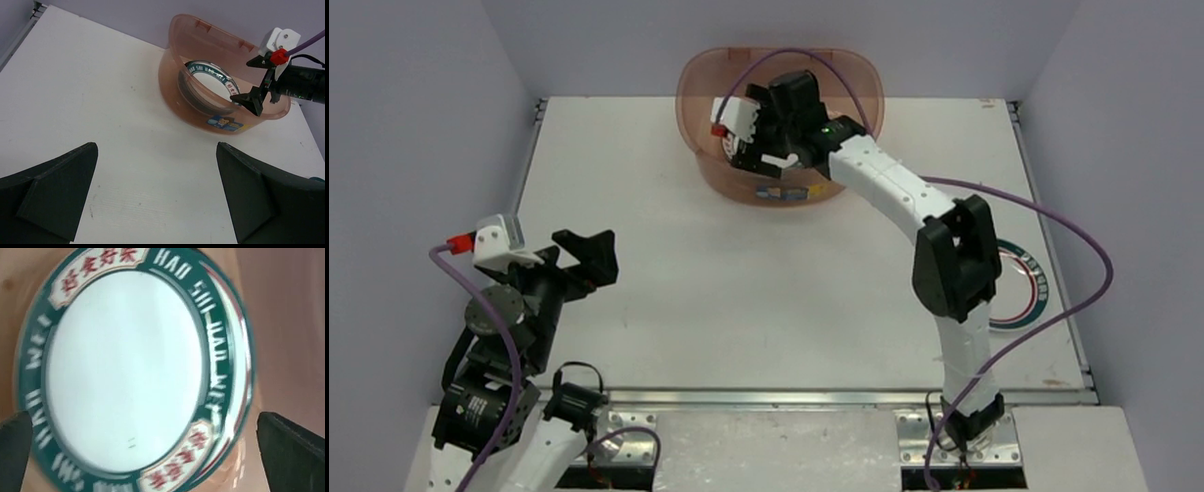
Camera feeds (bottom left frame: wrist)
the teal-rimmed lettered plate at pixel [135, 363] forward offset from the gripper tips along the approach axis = 13 centimeters.
